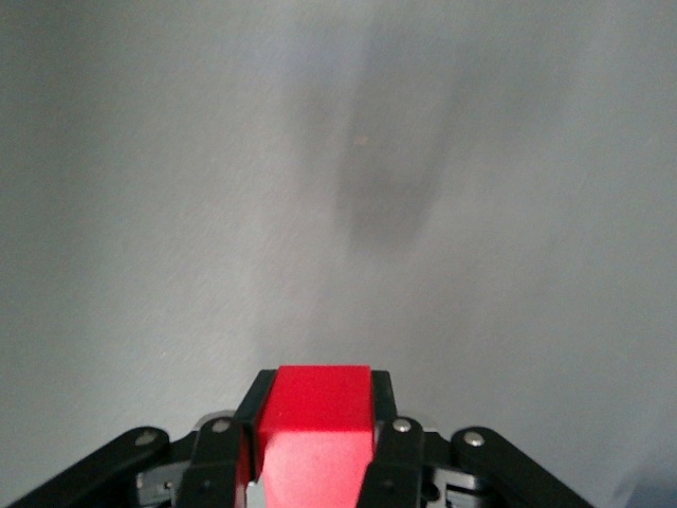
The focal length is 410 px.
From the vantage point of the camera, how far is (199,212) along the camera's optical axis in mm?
231

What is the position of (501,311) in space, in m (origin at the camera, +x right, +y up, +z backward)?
(0.103, -0.036, -0.261)

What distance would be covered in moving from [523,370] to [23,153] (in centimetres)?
32.7

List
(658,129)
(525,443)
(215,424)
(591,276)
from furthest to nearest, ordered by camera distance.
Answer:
(525,443) → (591,276) → (658,129) → (215,424)

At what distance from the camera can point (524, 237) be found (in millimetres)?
246

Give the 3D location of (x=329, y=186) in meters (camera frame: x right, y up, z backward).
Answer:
(-0.007, 0.039, -0.230)

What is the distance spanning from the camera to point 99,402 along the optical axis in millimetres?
266

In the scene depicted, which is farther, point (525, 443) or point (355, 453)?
point (525, 443)

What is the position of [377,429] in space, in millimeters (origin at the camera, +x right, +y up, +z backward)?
(11, -51, -120)

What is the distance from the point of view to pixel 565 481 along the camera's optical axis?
12.23 inches

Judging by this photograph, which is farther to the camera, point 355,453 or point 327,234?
point 327,234

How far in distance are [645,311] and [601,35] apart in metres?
0.175

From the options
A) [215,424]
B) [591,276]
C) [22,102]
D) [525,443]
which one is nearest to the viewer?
[215,424]

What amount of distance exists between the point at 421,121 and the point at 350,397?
15.4cm

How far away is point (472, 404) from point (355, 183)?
0.174m

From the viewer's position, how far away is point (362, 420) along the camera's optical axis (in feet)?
0.401

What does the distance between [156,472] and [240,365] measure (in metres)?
0.160

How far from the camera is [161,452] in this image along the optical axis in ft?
0.353

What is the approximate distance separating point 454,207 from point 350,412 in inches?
5.89

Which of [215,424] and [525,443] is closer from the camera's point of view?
[215,424]

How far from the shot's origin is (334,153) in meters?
0.225

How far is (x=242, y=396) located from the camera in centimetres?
27.0

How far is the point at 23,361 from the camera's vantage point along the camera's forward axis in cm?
25.4
